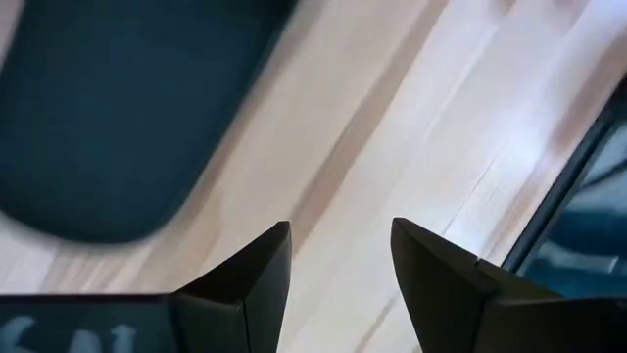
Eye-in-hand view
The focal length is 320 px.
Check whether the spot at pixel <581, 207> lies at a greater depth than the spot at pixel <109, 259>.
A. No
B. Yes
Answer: B
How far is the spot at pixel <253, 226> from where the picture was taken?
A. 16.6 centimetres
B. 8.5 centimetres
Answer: A
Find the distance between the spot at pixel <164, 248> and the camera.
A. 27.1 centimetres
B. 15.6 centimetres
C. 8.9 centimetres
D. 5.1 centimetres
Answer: B
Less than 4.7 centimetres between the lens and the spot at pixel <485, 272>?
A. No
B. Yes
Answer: A
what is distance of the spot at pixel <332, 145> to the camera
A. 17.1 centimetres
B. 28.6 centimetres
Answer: A
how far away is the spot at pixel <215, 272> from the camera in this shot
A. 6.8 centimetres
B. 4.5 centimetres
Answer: A
